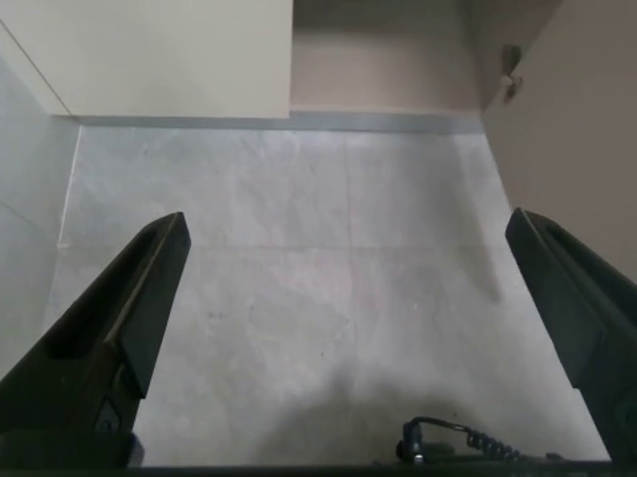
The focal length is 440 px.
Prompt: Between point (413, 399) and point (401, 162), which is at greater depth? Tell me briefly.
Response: Farther: point (401, 162)

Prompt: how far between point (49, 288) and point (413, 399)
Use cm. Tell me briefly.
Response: Straight line: 68cm.

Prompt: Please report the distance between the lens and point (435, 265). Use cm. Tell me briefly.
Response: It's roughly 86cm from the lens.

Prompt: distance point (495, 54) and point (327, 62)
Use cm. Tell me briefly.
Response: ~32cm

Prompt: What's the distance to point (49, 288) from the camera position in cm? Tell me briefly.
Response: Around 77cm.

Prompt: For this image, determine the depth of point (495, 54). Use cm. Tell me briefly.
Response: 81cm from the camera.

